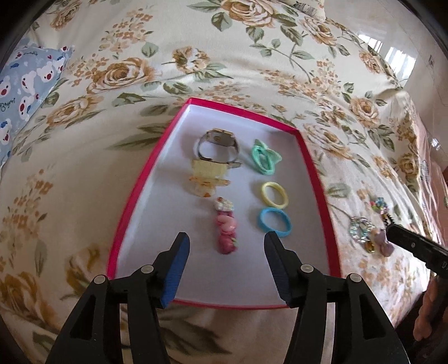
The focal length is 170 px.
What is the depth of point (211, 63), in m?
0.372
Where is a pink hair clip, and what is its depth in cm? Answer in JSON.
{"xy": [226, 221], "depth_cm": 16.3}
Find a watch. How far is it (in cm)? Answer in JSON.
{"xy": [220, 137], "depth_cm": 23.4}
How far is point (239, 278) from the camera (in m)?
0.146
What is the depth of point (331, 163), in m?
0.295
